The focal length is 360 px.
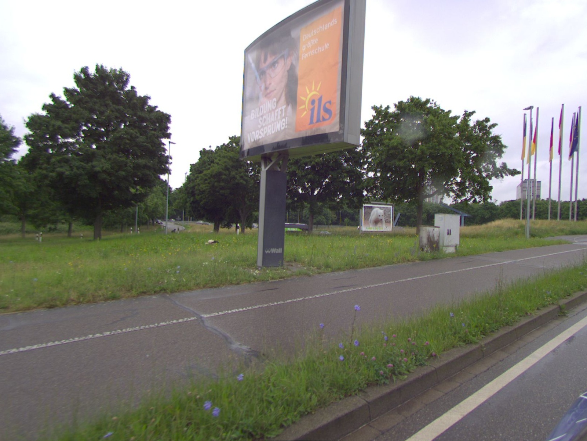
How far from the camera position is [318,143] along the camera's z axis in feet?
23.4

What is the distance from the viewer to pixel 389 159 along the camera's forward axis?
1206 inches

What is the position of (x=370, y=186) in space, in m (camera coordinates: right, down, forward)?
(8.29, -3.48, 38.87)

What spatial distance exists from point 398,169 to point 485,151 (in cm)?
744

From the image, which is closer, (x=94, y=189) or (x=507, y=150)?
(x=94, y=189)

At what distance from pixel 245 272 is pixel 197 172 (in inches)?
1832

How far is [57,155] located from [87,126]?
3.25 meters

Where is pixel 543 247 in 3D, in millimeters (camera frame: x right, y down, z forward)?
(11373, 1179, 16367)

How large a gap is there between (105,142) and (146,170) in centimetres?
421

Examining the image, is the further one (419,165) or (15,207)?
(15,207)

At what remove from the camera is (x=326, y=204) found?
37.4 m

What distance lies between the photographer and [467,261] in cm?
1077

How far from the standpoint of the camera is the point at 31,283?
6096mm

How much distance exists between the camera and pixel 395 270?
8723 mm

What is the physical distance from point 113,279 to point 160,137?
29.1 meters

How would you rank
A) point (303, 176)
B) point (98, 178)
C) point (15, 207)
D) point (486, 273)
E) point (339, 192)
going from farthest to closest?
point (15, 207) > point (339, 192) > point (303, 176) > point (98, 178) > point (486, 273)

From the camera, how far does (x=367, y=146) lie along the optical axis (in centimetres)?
3447

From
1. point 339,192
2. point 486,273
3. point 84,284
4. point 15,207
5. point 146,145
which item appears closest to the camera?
point 84,284

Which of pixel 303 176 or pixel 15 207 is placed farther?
pixel 15 207

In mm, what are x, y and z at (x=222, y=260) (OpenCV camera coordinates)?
(-1748, 944, 8965)

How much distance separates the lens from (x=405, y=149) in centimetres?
2993

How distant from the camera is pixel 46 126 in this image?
28.7 meters

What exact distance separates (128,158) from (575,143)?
223ft
